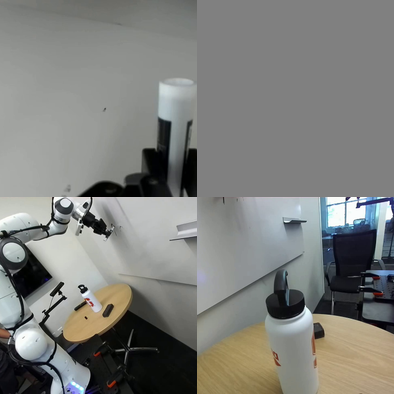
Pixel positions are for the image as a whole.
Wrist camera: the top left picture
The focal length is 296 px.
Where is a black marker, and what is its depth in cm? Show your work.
Pixel: (176, 99)
Opposite edges: (157, 138), (190, 139)
Apparent size = sqrt((190 - 157)^2 + (139 - 138)^2) = 33 px
Actual size: about 1.7 cm
Distance = focal length * actual size / apparent size = 296 * 1.7 / 33 = 15.2 cm
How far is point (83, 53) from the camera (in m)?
0.412
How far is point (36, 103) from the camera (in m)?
0.313
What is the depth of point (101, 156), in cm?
26.3
